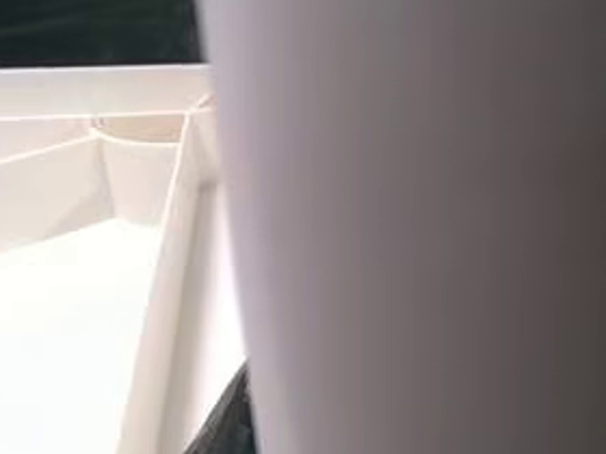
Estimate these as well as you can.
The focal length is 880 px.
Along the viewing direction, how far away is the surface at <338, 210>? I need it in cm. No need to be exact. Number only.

7

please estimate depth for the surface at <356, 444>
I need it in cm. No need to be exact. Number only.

8

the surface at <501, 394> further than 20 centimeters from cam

no

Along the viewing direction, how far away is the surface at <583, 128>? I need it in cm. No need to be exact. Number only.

6

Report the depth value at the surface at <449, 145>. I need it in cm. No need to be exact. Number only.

7

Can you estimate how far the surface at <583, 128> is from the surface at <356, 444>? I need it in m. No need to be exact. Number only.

0.03

